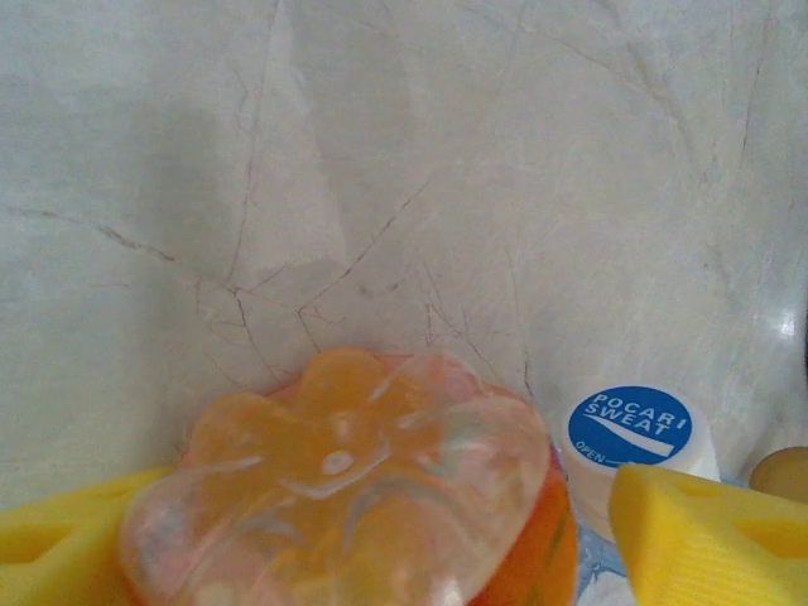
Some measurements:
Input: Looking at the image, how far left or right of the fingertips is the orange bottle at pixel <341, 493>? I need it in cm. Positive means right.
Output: -0.9
